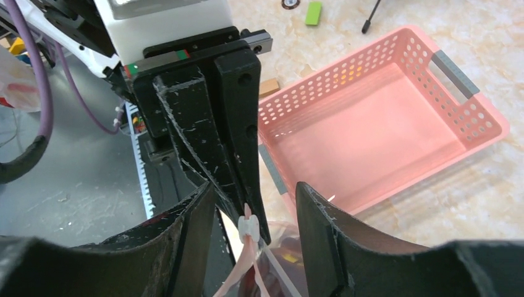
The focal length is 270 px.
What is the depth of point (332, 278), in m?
0.08
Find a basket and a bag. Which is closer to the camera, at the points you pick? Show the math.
Basket: at (366, 127), depth ≈ 45.0 cm
Bag: at (18, 88), depth ≈ 56.7 cm
Comparison: 45.0 < 56.7
Closer to the camera: basket
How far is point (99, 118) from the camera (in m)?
0.58
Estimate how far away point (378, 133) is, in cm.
44.2
